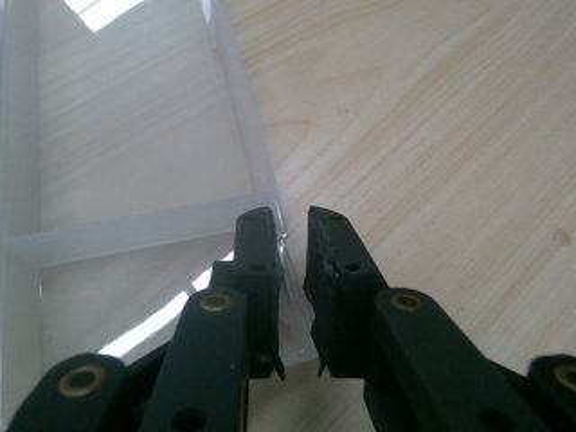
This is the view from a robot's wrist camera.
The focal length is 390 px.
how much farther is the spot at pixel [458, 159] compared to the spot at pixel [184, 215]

44 mm.

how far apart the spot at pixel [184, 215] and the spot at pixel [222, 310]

About 44 mm, straight-line.

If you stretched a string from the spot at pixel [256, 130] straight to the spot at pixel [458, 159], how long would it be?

~74 mm

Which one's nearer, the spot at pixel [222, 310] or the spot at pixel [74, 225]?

Looks like the spot at pixel [222, 310].

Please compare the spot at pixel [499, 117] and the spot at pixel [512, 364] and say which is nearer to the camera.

Should be the spot at pixel [512, 364].

